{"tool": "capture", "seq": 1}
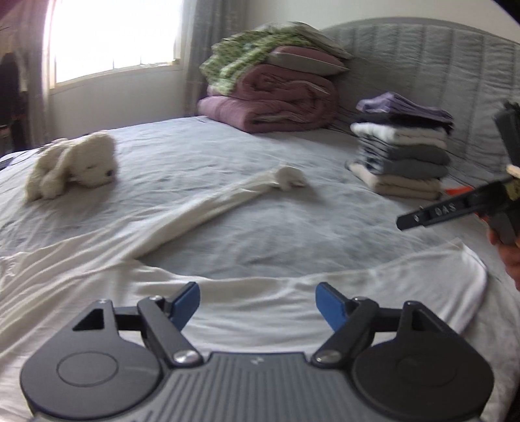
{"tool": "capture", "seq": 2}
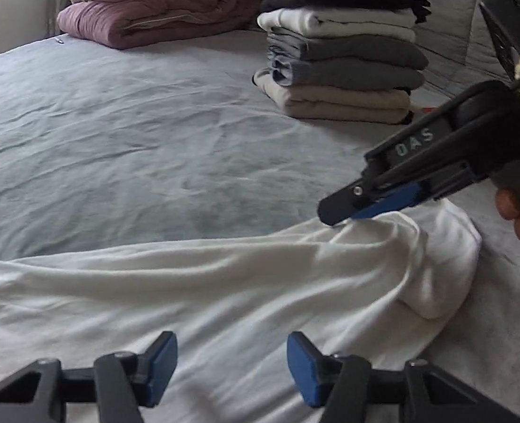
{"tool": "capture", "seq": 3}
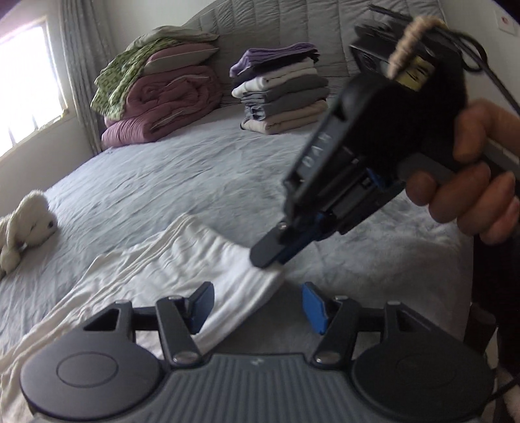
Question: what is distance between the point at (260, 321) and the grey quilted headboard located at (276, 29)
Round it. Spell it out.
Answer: One hundred ten centimetres

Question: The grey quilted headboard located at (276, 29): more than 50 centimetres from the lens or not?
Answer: Yes

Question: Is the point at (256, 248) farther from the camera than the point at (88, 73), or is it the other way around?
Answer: The point at (88, 73)

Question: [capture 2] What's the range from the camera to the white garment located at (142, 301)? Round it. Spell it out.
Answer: Nineteen centimetres

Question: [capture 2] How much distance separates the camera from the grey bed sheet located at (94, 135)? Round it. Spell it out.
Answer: Thirty-six centimetres

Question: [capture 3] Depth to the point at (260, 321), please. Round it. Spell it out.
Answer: Sixteen centimetres

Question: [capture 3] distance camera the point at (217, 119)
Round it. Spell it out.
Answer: Eighty-six centimetres

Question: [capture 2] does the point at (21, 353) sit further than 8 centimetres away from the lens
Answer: Yes

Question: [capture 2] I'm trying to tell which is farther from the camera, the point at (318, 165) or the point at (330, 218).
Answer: The point at (318, 165)

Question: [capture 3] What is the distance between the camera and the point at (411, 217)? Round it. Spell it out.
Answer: Twenty-one centimetres

